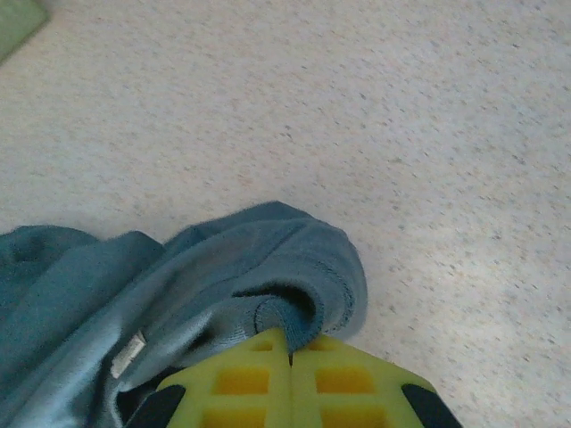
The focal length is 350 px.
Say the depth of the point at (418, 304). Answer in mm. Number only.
276
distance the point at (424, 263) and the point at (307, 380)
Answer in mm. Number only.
243
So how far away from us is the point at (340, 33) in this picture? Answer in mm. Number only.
361
